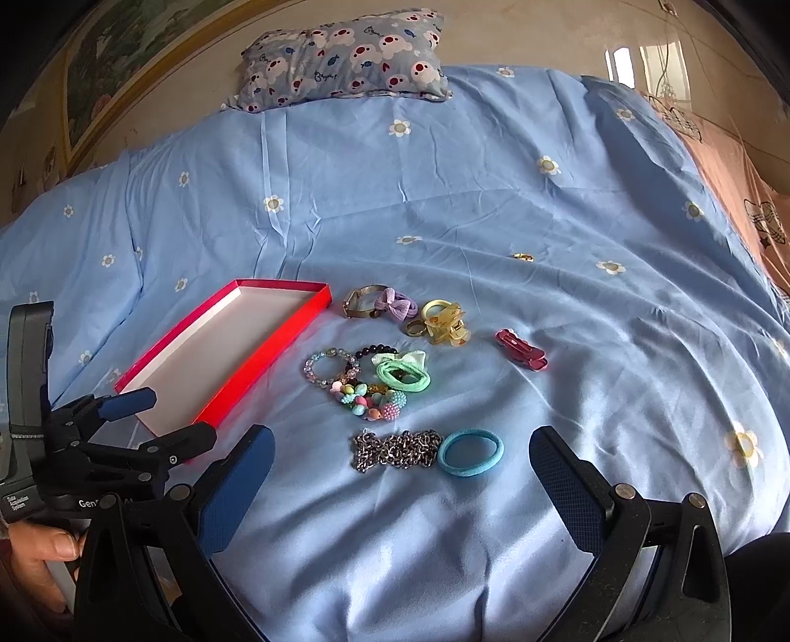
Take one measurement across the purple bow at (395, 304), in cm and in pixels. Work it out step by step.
Physical size: about 5.0 cm
Edges: (378, 295), (416, 315)
Size in pixels = sqrt((416 - 378)^2 + (315 - 295)^2) = 43 px
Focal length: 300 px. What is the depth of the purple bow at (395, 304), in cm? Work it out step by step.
Distance = focal length * physical size / size in pixels = 300 * 5.0 / 43 = 34.9 cm
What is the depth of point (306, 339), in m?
0.345
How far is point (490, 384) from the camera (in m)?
0.232
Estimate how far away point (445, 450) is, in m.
0.185
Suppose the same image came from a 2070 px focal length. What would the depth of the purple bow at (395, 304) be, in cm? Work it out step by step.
Distance = focal length * physical size / size in pixels = 2070 * 5.0 / 43 = 240.7 cm
